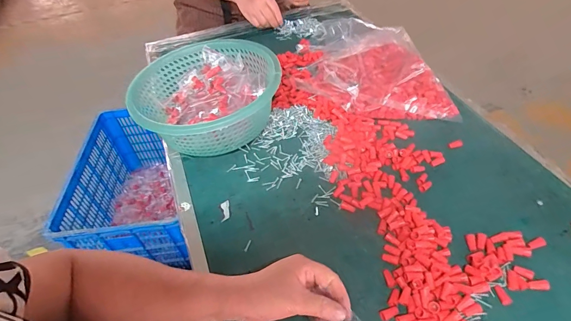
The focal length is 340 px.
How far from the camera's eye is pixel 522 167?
577 millimetres

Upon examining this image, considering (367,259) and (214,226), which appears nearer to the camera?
(367,259)

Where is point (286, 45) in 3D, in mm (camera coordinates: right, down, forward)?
(2, -316, 950)

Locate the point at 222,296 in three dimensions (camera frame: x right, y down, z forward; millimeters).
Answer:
(-64, 139, 352)

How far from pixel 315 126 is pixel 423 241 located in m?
0.298

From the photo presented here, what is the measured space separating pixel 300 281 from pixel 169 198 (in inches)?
50.38

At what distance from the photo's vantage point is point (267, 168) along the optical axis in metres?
0.613

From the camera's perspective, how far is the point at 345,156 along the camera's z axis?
60.3 centimetres

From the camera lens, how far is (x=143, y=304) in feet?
1.173

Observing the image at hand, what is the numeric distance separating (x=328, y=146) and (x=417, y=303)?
0.978ft

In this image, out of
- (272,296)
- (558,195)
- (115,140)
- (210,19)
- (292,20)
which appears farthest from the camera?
(115,140)

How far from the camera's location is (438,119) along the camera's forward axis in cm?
67.3

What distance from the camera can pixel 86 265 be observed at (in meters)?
0.369

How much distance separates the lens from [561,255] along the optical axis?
471mm

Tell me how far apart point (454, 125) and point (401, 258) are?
0.322 m

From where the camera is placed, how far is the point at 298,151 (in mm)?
638

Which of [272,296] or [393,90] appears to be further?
[393,90]

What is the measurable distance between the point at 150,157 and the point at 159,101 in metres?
1.126

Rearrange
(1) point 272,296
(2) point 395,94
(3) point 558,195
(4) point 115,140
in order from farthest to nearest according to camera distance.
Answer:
(4) point 115,140 > (2) point 395,94 > (3) point 558,195 > (1) point 272,296

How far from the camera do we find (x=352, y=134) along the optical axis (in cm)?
63.5

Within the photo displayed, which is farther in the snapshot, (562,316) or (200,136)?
(200,136)

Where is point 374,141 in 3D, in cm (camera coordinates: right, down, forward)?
(16.1, -3.5, 61.8)

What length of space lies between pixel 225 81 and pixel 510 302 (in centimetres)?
59.0
